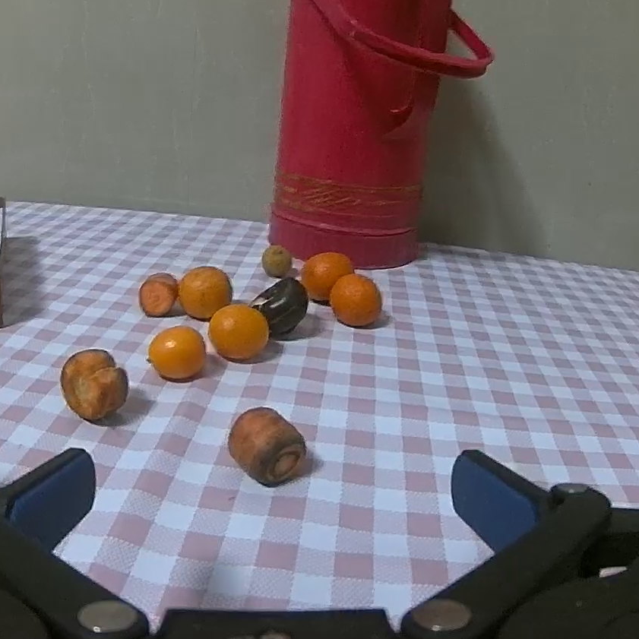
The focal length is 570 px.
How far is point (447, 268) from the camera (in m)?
0.546
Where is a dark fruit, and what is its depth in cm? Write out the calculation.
Pixel: (283, 307)
Opposite edges: (271, 286), (296, 327)
Apparent size = √((296 − 271)² + (327 − 286)²) = 48 px
True size ≈ 3.2 cm
Distance from the camera = focal length × true size / apparent size = 570 × 3.2 / 48 = 38.0 cm
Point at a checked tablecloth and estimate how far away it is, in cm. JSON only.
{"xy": [519, 383], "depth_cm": 34.3}
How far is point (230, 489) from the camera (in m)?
0.239
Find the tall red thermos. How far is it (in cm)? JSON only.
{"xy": [355, 86], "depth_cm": 45.5}
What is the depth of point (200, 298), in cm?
38.4
